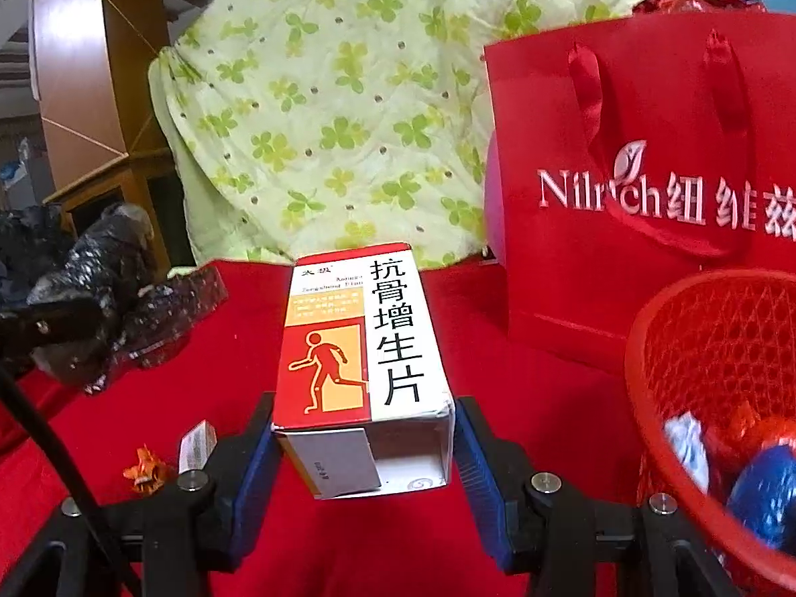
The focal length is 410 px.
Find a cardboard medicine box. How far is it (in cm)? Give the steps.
Location: (365, 357)
Edges: (276, 387), (441, 362)
Apparent size = √((441 - 276)² + (387 - 362)²) = 167 px
Actual size ≈ 4.6 cm
Depth = focal length · actual size / apparent size = 410 · 4.6 / 167 = 11.3 cm
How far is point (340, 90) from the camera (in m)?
1.01
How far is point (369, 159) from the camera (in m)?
1.03
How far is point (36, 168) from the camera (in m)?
3.12
